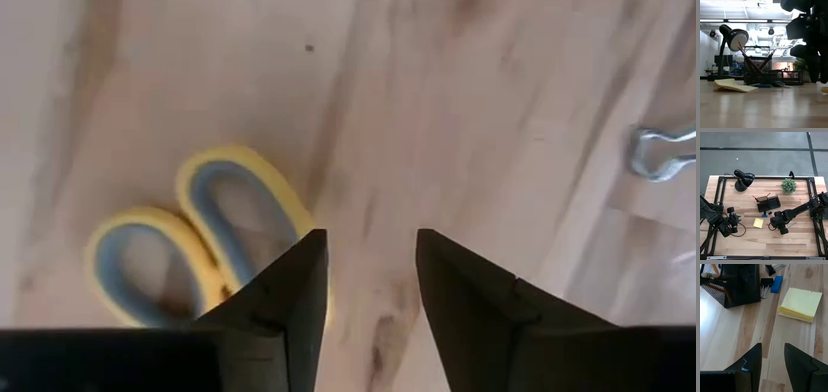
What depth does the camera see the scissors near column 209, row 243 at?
12 centimetres
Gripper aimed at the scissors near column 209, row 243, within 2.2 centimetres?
No
